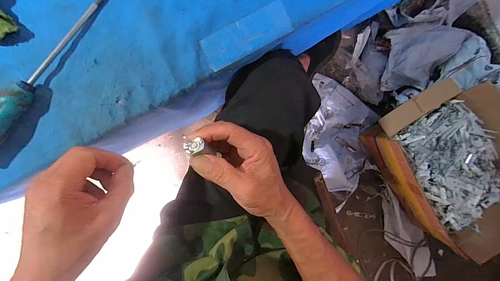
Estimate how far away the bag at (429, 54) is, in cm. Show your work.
Opposite edges: (385, 35), (470, 35)
True size ≈ 28.3 cm
Size in the image = 470 - 385 = 85 px
Focal length ≈ 250 px
Distance from the camera = focal length * true size / size in the image = 250 * 28.3 / 85 = 83.2 cm
